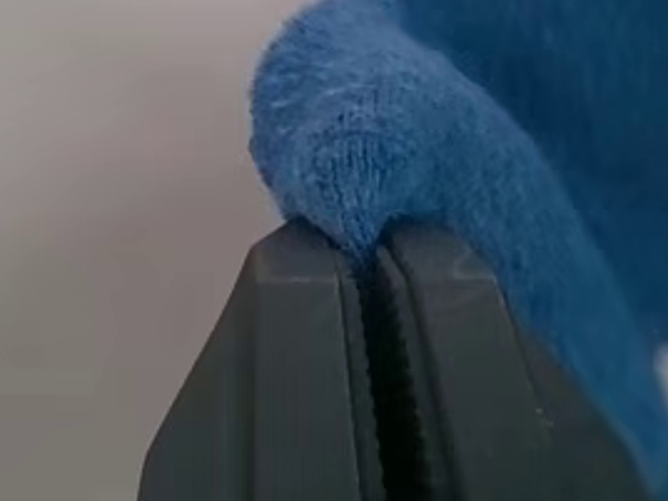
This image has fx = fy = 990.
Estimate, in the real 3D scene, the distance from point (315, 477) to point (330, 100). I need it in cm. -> 4.8
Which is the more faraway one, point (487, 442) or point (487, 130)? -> point (487, 130)
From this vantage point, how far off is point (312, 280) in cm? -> 7.8
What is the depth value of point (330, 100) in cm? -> 10.1
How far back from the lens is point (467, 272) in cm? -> 8.0
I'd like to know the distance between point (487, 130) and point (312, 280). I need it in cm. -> 3.9
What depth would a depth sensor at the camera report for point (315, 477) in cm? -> 6.3
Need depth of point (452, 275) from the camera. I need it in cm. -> 7.9
